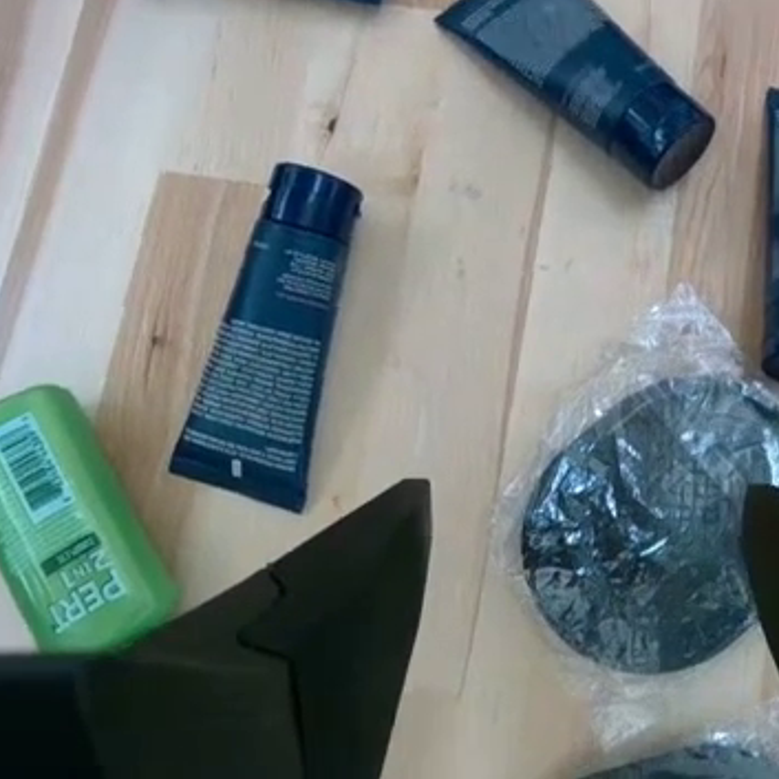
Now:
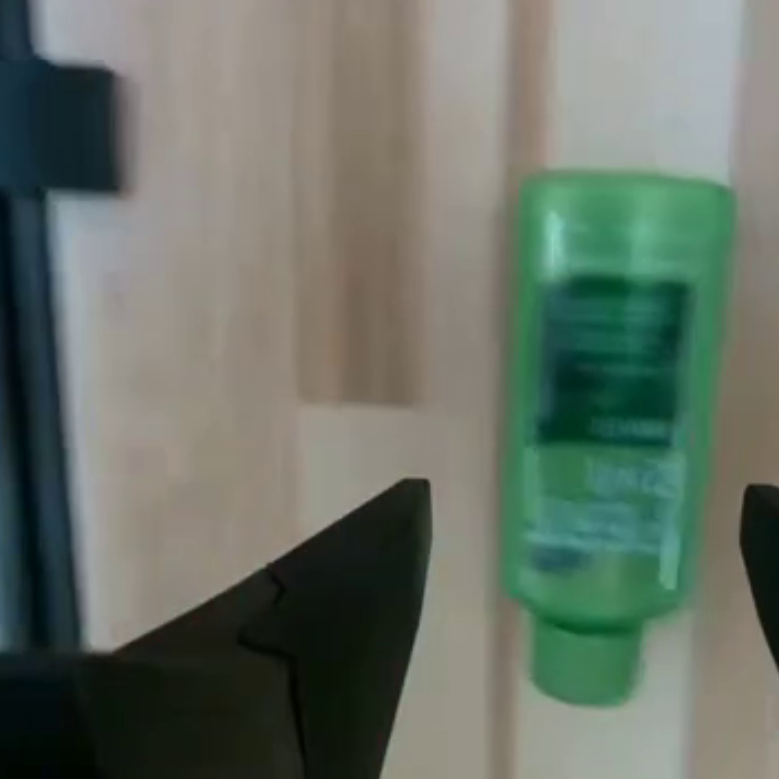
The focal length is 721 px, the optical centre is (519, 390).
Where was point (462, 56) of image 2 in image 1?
out of view
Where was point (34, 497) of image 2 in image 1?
out of view
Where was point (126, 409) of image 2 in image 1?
out of view
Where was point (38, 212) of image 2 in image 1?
out of view
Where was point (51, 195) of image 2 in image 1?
out of view
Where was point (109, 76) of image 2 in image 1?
out of view
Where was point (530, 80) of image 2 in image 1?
out of view
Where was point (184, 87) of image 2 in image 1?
out of view
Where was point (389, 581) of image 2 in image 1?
on the gripper
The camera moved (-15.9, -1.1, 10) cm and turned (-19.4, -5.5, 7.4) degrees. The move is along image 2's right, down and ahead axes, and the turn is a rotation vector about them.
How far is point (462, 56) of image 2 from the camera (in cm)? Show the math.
Match in image 1: out of view, so can't triangulate
Depth: about 14.0 cm
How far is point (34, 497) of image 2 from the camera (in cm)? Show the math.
Match in image 1: out of view, so can't triangulate
Depth: about 16.8 cm
